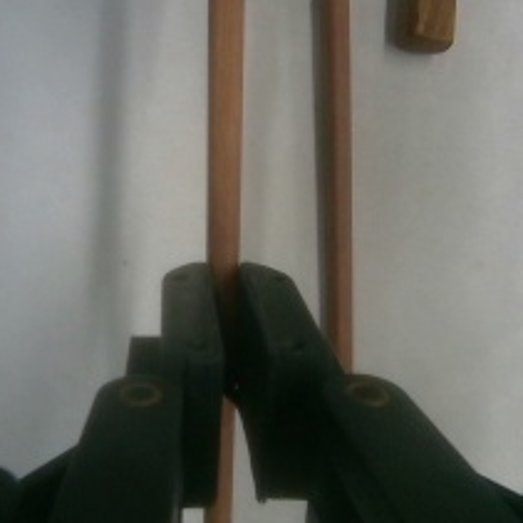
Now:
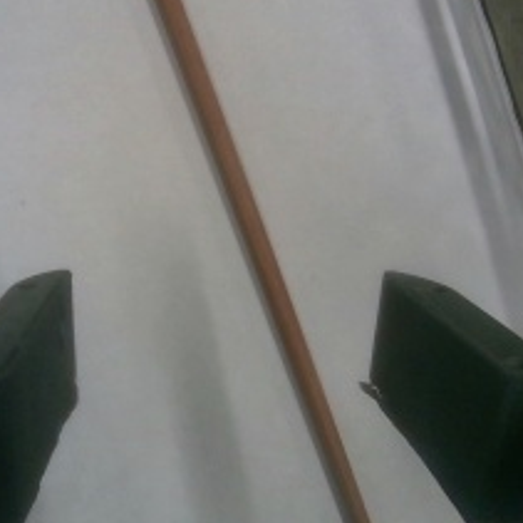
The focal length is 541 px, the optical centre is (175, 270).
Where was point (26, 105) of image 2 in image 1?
[157, 155]
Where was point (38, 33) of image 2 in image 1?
[192, 76]
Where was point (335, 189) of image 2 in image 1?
[426, 328]
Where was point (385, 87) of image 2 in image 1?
[506, 237]
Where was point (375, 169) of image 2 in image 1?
[468, 318]
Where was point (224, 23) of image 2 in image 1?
[380, 123]
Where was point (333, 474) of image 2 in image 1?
out of view
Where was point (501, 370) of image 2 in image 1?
on the gripper
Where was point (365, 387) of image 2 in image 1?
out of view
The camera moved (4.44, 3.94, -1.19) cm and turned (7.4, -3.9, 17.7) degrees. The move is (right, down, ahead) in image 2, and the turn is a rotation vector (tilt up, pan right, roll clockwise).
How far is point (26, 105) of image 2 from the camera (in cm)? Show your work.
Same point in image 1: (157, 155)
Lens distortion: small
Without the rotation = (157, 155) rotated by (-7.4, 3.9, -17.7) degrees = (170, 231)
Shift in x = 170 - 26 = 144 px
Pixels from centre = 170 - 175 = -5 px
Depth = (focal length * move right - pixels from centre * move ahead) / shift = (541 * 4.44 - (-5) * (-1.19)) / 144 = (2402.04 - 5.95) / 144 = 2396.09 / 144 = 16.6 cm
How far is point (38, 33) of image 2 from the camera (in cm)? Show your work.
Same point in image 1: (192, 76)
Lens distortion: small
Without the rotation = (192, 76) rotated by (-7.4, 3.9, -17.7) degrees = (180, 149)
Shift in x = 180 - 38 = 142 px
Pixels from centre = 180 - 175 = 5 px
Depth = (focal length * move right - pixels from centre * move ahead) / shift = (541 * 4.44 - 5 * (-1.19)) / 142 = (2402.04 - (-5.95)) / 142 = 2407.99 / 142 = 17.0 cm
